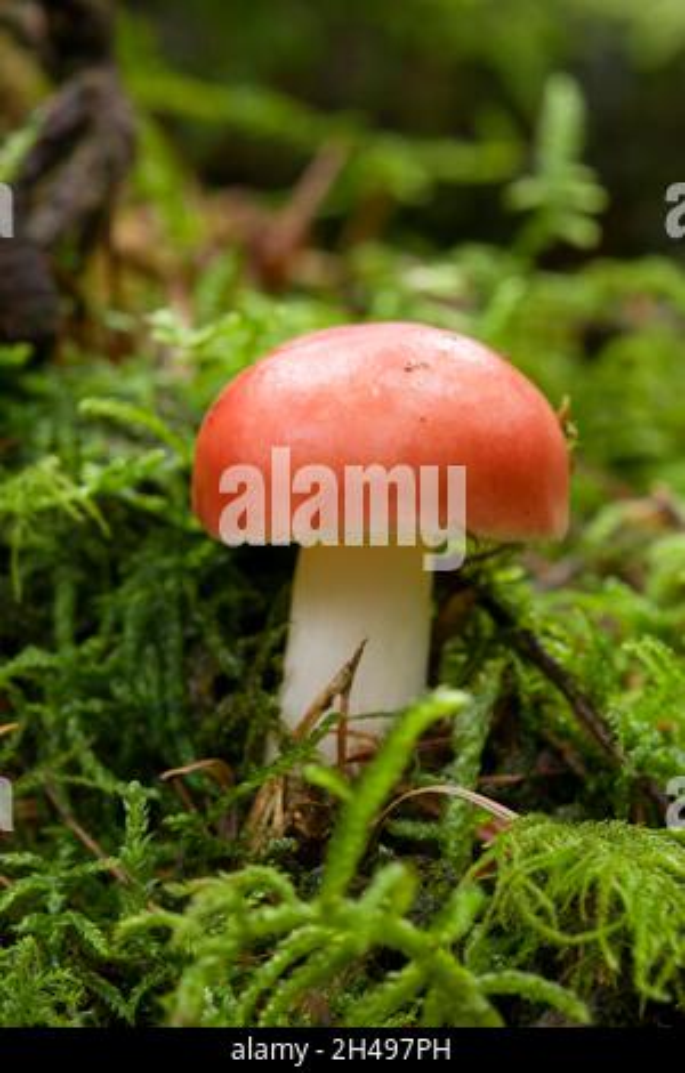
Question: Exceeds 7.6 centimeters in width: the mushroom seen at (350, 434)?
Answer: no

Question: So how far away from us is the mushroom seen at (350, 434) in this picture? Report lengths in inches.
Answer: 9.3 inches

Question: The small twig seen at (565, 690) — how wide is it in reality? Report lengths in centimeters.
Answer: 0.3 centimeters

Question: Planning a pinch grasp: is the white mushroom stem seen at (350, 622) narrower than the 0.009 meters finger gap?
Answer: no

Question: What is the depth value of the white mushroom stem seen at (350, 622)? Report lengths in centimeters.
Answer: 26.3 centimeters

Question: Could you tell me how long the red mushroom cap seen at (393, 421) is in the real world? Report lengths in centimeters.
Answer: 4.8 centimeters

